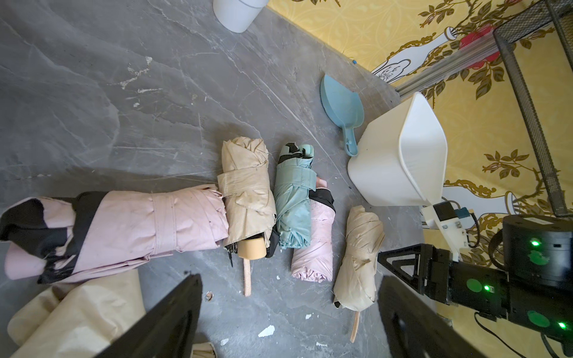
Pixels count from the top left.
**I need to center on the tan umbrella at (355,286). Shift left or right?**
right

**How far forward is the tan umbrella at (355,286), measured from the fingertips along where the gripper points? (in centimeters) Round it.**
roughly 16 centimeters

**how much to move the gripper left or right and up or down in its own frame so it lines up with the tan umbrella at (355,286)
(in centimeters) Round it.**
right: 12 centimeters, down: 23 centimeters

